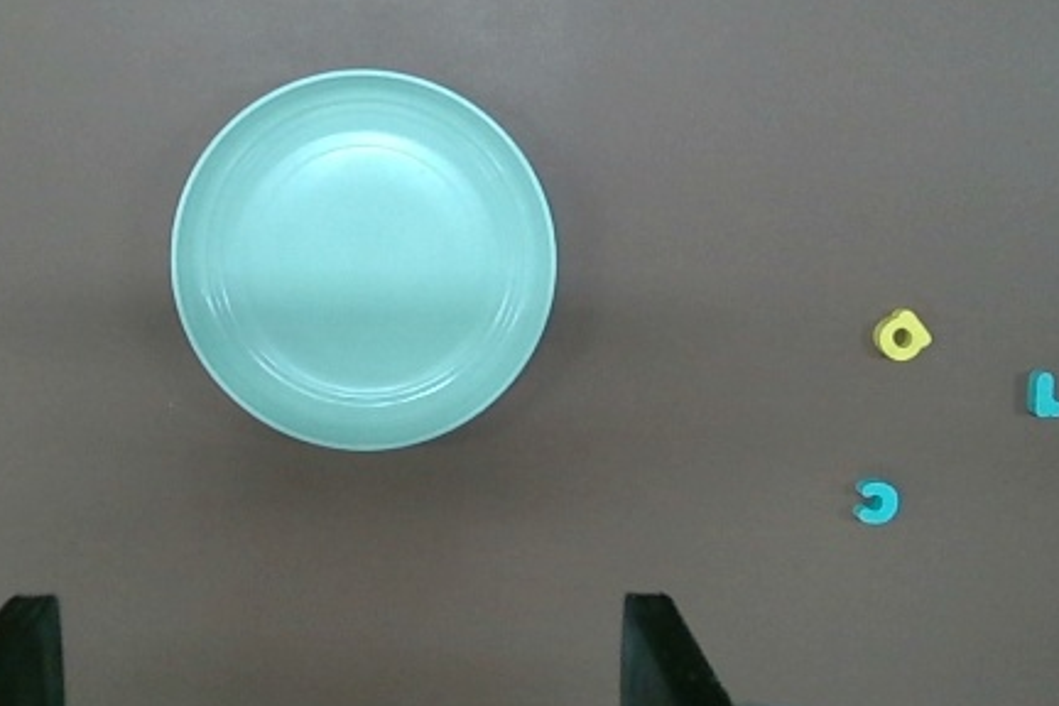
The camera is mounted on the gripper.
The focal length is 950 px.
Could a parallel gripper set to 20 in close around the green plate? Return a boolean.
True
